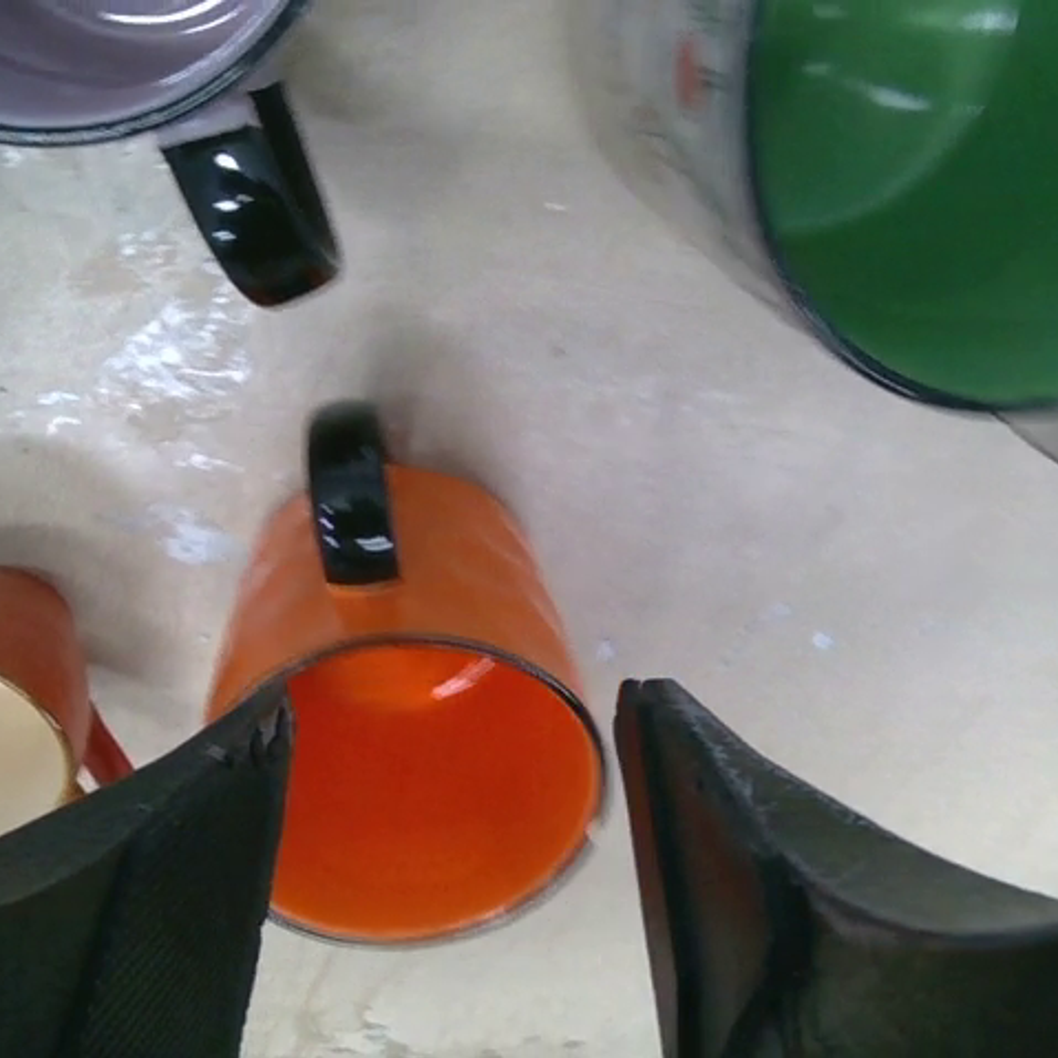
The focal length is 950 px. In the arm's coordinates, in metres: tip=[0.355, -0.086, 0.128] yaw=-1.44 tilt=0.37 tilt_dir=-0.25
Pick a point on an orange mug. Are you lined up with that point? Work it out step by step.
Orange mug: pixel (392, 612)
Where the gripper would land: (432, 430)
Error right in the image ≈ -0.013 m
Error up in the image ≈ -0.006 m
Image right, in the arm's axes = (cos(yaw), sin(yaw)) = (cos(-1.44), sin(-1.44)) = (0.130, -0.991)
Image up, in the arm's axes = (-sin(yaw), cos(yaw)) = (0.991, 0.130)
Move = error right * image right + error up * image up = -0.013 * (0.130, -0.991) + (-0.006) * (0.991, 0.130) = (-0.008, 0.012) m
Goal = tip + move = (0.355, -0.086) + (-0.008, 0.012) = (0.347, -0.074) m
Distance to move = sqrt((-0.008)^2 + 0.012^2) = 0.014 m
Lined up (within 0.02 m)? 0.014 < 0.02, so yes
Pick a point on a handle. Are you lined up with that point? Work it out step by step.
Handle: pixel (241, 166)
Where the gripper would land: (432, 430)
Error right in the image ≈ -0.031 m
Error up in the image ≈ 0.074 m
Image right, in the arm's axes = (cos(yaw), sin(yaw)) = (cos(-1.44), sin(-1.44)) = (0.130, -0.991)
Image up, in the arm's axes = (-sin(yaw), cos(yaw)) = (0.991, 0.130)
Move = error right * image right + error up * image up = -0.031 * (0.130, -0.991) + 0.074 * (0.991, 0.130) = (0.069, 0.040) m
Goal = tip + move = (0.355, -0.086) + (0.069, 0.040) = (0.424, -0.046) m
Distance to move = sqrt(0.069^2 + 0.040^2) = 0.080 m
Lined up (within 0.02 m)? 0.080 >= 0.02, so no
